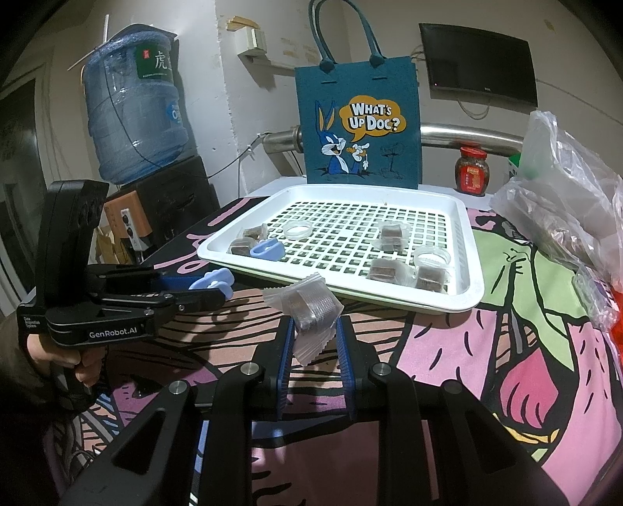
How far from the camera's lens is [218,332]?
0.209m

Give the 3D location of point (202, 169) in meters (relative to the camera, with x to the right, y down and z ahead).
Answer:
(-0.297, -0.245, 0.558)

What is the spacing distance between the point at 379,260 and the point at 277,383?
6.72 inches

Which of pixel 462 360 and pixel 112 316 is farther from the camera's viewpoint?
pixel 462 360

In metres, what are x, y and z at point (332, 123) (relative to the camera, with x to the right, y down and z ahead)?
(0.043, -0.300, 0.461)

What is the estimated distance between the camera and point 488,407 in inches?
4.25

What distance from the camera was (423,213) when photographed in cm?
34.1

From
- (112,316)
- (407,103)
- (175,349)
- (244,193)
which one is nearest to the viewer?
(112,316)

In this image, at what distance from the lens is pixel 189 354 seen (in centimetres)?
18.8

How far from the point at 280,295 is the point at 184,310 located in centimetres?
8.1

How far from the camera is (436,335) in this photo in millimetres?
174

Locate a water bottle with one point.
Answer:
(132, 117)

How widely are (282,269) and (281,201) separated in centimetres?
23.7

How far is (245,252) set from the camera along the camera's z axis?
28.0cm

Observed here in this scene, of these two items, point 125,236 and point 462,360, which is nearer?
point 462,360

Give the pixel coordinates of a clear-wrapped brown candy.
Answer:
[312, 311]

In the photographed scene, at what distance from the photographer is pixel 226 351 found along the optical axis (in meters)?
0.190

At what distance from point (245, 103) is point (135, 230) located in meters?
0.427

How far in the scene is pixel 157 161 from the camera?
442 mm
